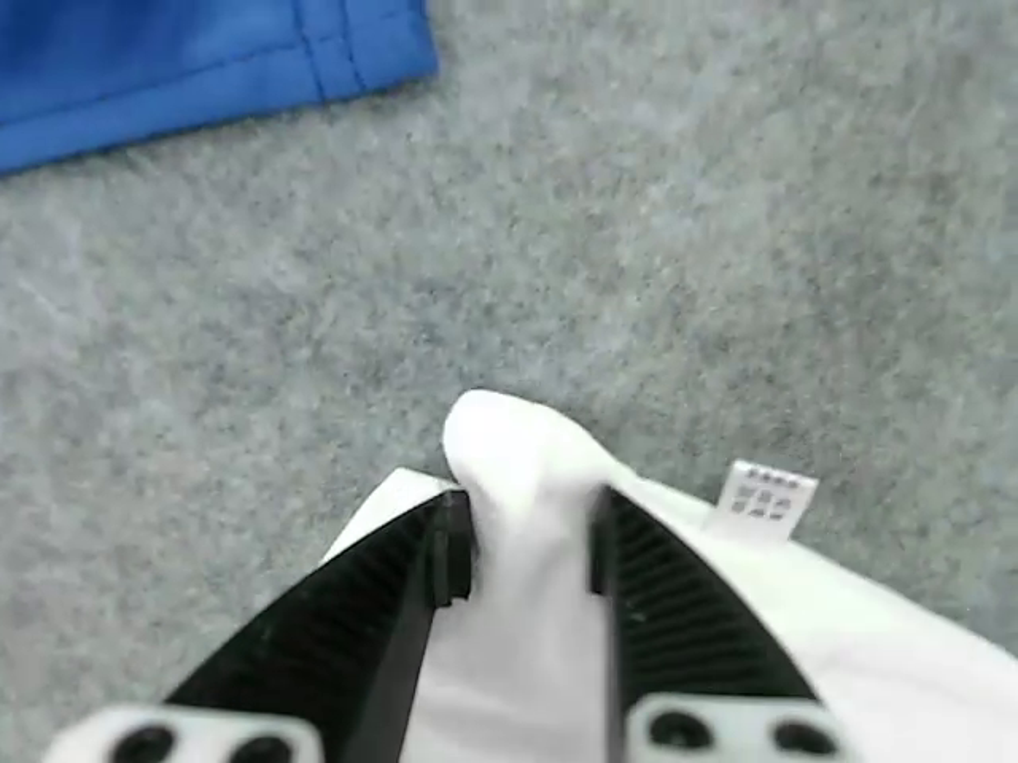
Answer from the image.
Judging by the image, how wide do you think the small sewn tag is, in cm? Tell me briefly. The small sewn tag has a width of 1.5 centimetres.
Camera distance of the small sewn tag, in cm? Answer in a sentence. The distance from the camera to the small sewn tag comes out to 13.4 centimetres.
